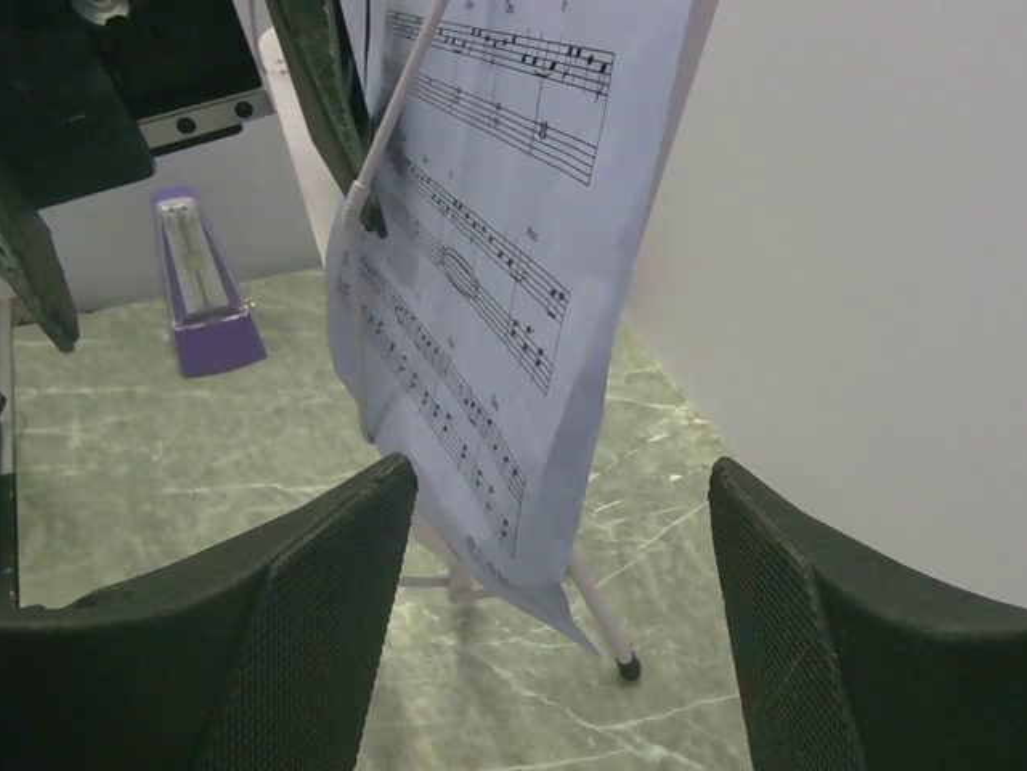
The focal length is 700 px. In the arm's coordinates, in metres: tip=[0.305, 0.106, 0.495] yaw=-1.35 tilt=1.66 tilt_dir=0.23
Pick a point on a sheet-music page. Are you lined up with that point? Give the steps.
Sheet-music page: at (519, 172)
Where the gripper would land if lowered vertically: (558, 469)
Error right in the image ≈ -0.014 m
Error up in the image ≈ 0.042 m
Image right, in the arm's axes = (cos(yaw), sin(yaw)) = (cos(-1.35), sin(-1.35)) = (0.219, -0.976)
Image up, in the arm's axes = (-sin(yaw), cos(yaw)) = (0.976, 0.219)
Move = error right × image right + error up × image up = -0.014 × (0.219, -0.976) + 0.042 × (0.976, 0.219) = (0.038, 0.023) m
New position = tip + move = (0.305, 0.106) + (0.038, 0.023) = (0.343, 0.129) m
Length of the move = √(0.038² + 0.023²) = 0.044 m
Lined up (within 0.02 m)? 0.044 ≥ 0.02, so no
